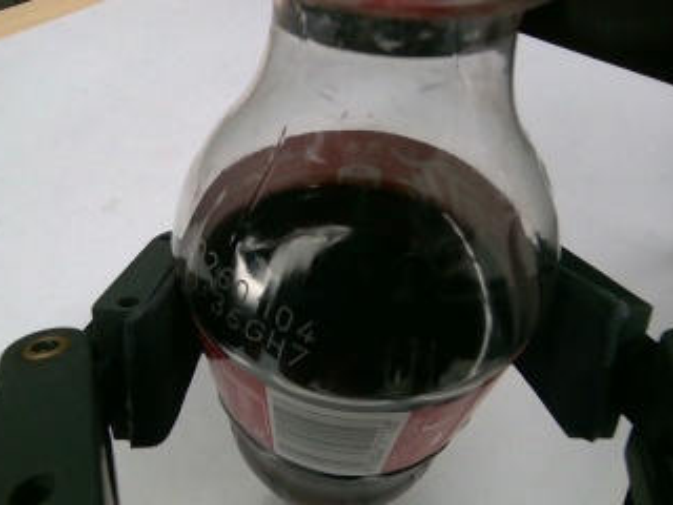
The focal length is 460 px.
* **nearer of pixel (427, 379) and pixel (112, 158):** Pixel (427, 379)
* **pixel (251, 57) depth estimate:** 358 mm
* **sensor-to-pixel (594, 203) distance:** 289 mm
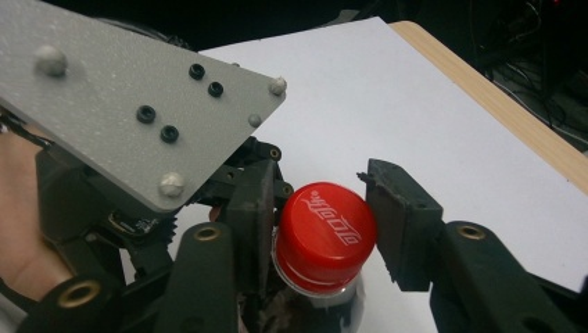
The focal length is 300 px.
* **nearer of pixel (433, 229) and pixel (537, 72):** Pixel (433, 229)
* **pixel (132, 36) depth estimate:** 107 mm
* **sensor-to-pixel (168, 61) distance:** 113 mm
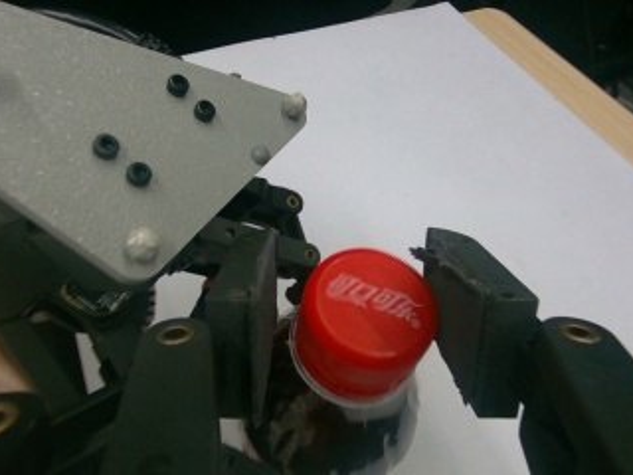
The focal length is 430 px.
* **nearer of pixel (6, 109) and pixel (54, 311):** Pixel (6, 109)
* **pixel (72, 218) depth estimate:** 96 mm
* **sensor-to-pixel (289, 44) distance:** 454 mm
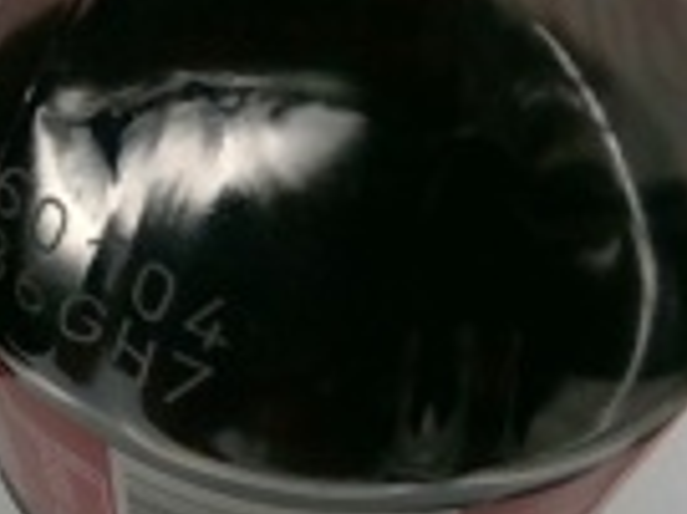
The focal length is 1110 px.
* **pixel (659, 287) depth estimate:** 73 mm
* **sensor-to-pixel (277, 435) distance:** 71 mm
